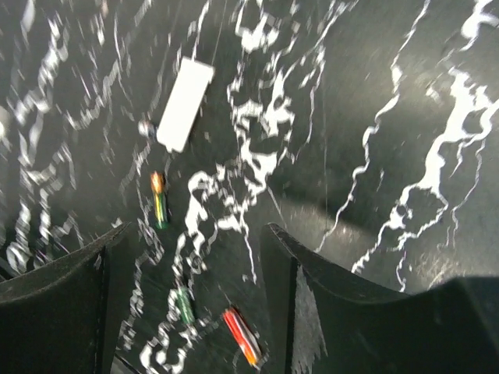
Prompt: How far ahead of the fingertips is the green battery at (182, 291), measured along the gripper's pointing direction?
Response: around 0.034 metres

Prompt: Which way should the end effector shift to line up with the green battery at (182, 291), left or right?
Response: left

